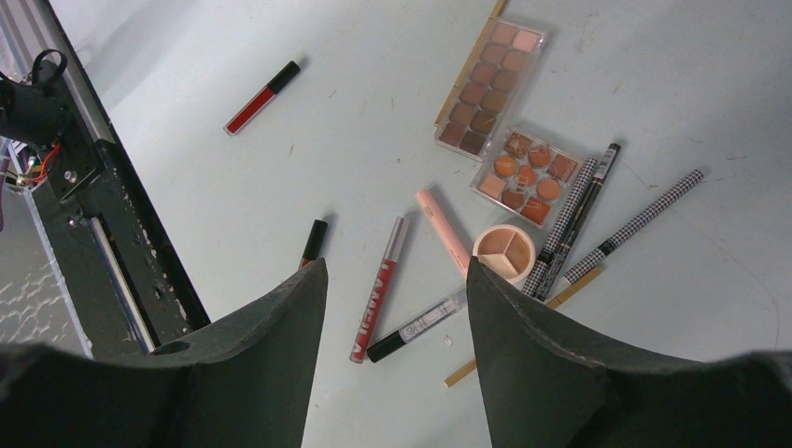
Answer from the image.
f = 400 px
Please say if the pale pink tube is on the left or right of the tool.
=> right
left or right of the gripper, the round compact @ (504,249)?
=> right
The makeup @ (388,261), left or right of the fingertips, and how much? [metres]
=> left: 0.007
The pale pink tube: still ahead of the fingertips after they advance 0.06 metres in the direction they face? Yes or no?
=> yes
How far forward is the makeup @ (388,261), measured from the fingertips along where the gripper points? [metres]
=> 0.114
The round compact @ (504,249): still ahead of the fingertips after they advance 0.05 metres in the direction they face? Yes or no?
=> yes
